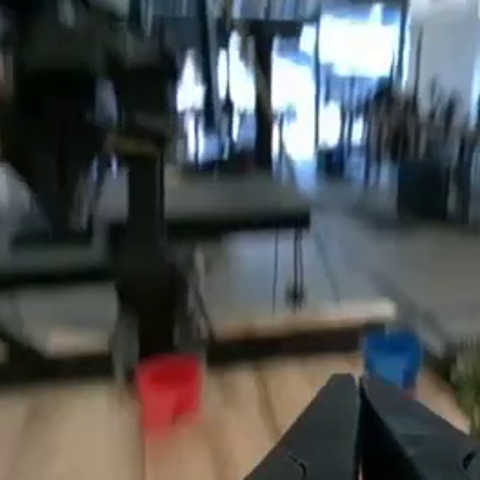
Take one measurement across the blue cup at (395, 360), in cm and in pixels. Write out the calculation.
Real size ~ 7.2 cm
Opposite edges: (364, 360), (420, 360)
Size in the image = 420 - 364 = 56 px
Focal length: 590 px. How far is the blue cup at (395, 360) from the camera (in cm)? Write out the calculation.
Distance from the camera = focal length * real size / size in the image = 590 * 7.2 / 56 = 75.9 cm
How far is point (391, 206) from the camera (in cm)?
562.2
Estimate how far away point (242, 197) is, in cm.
126.6
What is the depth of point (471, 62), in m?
5.15
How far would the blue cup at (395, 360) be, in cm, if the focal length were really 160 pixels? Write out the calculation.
Distance from the camera = focal length * real size / size in the image = 160 * 7.2 / 56 = 20.6 cm
